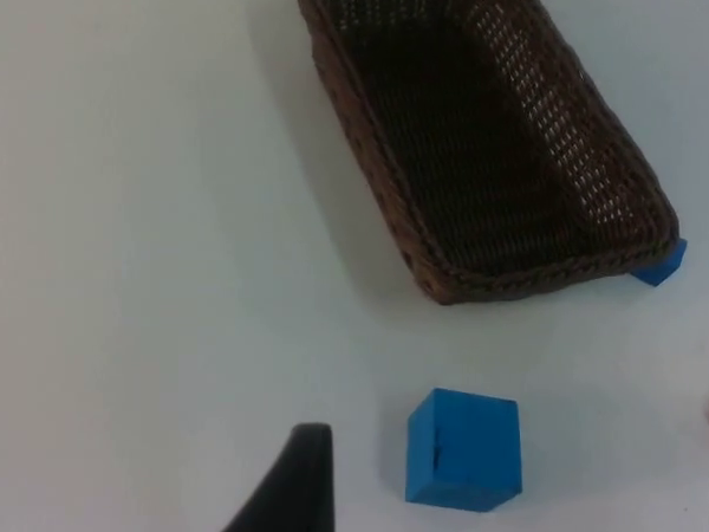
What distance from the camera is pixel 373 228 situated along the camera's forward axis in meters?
0.504

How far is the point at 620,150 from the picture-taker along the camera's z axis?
50.5 cm

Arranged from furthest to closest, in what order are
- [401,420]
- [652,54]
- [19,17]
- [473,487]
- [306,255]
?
[652,54] > [19,17] > [306,255] > [401,420] > [473,487]

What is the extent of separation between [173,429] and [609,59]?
0.504 metres

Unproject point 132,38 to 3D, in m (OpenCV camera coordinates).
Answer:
(-0.165, -0.170, 0.546)

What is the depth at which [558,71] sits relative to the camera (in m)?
0.543

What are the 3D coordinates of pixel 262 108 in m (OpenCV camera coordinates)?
(-0.068, -0.117, 0.539)

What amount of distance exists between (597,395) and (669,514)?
0.265 feet

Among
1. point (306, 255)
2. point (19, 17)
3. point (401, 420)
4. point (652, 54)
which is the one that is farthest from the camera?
point (652, 54)

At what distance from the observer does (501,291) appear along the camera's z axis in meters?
0.414

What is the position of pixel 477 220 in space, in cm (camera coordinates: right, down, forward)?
(8.7, -3.2, 51.3)

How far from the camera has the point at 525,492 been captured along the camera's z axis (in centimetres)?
42.8

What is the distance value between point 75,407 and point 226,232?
0.144 meters

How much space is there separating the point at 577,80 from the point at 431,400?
0.278 m

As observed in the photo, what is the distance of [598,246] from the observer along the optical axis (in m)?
0.514

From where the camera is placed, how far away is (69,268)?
43.6 cm

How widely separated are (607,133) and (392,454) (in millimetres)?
271

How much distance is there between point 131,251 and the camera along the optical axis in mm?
452

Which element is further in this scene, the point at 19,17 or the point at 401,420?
the point at 19,17

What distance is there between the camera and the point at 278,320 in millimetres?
450

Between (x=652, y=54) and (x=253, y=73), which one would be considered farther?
(x=652, y=54)

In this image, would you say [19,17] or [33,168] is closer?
[33,168]

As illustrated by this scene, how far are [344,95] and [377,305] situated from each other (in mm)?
142
